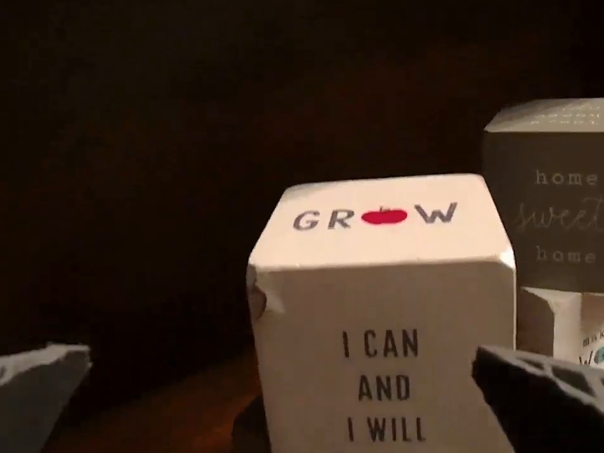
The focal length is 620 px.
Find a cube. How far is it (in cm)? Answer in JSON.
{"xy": [383, 281], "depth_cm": 16.6}
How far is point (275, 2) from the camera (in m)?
0.427
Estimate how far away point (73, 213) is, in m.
0.383
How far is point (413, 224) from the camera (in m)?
0.187
